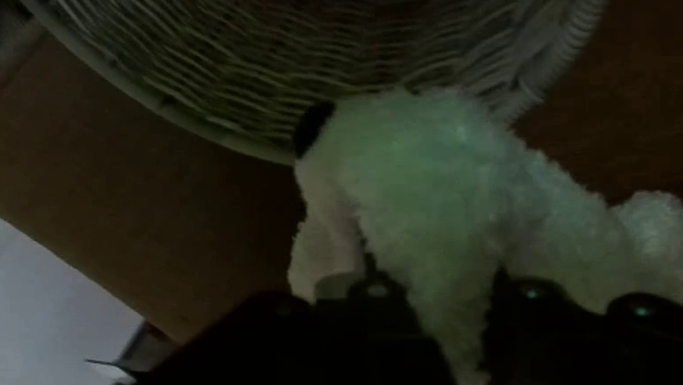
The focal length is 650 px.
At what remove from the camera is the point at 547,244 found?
16.8 centimetres

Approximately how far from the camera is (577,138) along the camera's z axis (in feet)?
2.03

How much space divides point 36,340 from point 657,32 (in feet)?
7.15

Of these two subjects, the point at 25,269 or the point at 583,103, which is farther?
the point at 25,269

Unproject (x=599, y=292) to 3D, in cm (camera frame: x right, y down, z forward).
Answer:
(6.4, 2.5, 16.7)

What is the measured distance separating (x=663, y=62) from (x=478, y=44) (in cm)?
30.6

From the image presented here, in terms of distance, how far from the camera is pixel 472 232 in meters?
0.16

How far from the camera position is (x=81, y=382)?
222.4 centimetres

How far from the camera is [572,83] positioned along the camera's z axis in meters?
0.57

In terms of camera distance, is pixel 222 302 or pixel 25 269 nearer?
pixel 222 302

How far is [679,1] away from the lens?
0.48 m

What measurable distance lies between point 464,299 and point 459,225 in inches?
0.81

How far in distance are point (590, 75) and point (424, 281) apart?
0.47 metres

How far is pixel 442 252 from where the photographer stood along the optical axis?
0.501 ft

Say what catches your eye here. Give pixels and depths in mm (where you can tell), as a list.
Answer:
- basket (272,40)
- bear (432,165): 172 mm

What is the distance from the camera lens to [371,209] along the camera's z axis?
0.545 feet

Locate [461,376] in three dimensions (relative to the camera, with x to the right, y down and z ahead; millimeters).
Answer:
(25, 39, 141)

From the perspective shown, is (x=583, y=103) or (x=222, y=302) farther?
(x=583, y=103)
